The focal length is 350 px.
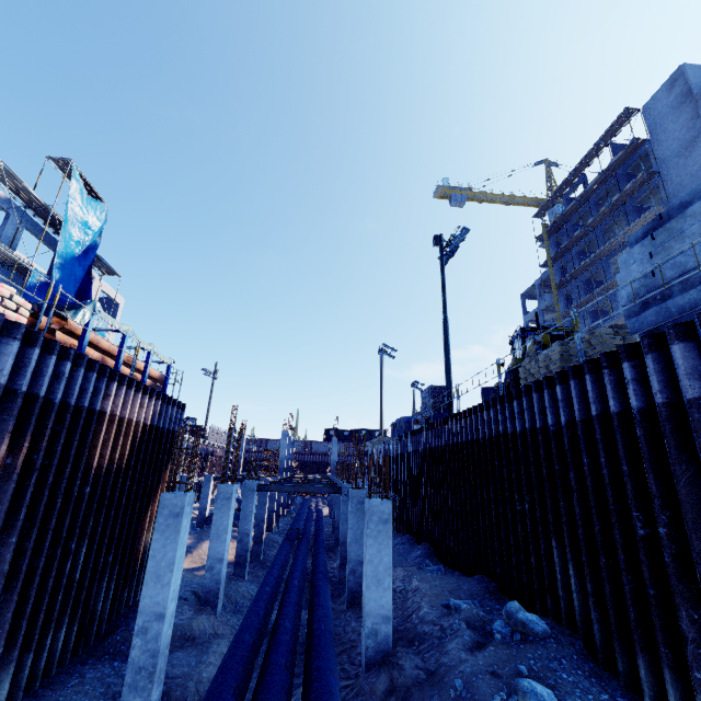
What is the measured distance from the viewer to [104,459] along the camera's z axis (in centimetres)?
989

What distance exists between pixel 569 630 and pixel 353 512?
285 inches

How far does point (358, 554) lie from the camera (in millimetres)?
12797

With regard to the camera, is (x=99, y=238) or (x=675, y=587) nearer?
(x=675, y=587)

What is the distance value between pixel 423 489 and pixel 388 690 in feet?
40.9

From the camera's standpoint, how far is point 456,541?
1416 centimetres

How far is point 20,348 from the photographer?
7082mm

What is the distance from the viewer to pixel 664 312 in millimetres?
6676

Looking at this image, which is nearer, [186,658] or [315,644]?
[315,644]

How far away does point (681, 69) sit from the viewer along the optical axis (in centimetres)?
3084

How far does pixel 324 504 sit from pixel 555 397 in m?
38.4

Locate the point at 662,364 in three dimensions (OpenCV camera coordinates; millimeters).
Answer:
(5390, 237, 6062)

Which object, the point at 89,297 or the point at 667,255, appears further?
the point at 89,297

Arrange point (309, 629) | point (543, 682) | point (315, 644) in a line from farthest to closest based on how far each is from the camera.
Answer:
point (309, 629) > point (315, 644) > point (543, 682)

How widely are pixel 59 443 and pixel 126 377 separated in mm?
2887

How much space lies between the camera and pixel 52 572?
26.7ft

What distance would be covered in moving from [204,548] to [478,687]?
20005 mm

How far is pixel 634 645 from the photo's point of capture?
20.2 ft

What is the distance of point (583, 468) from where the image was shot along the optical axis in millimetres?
7801

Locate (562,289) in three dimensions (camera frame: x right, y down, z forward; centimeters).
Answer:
(2712, -778, 4484)

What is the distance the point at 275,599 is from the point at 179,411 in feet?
26.9

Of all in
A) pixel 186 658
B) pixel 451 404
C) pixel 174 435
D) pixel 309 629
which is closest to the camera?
pixel 309 629

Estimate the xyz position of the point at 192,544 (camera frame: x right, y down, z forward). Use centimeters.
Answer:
(-986, 1212, 2184)
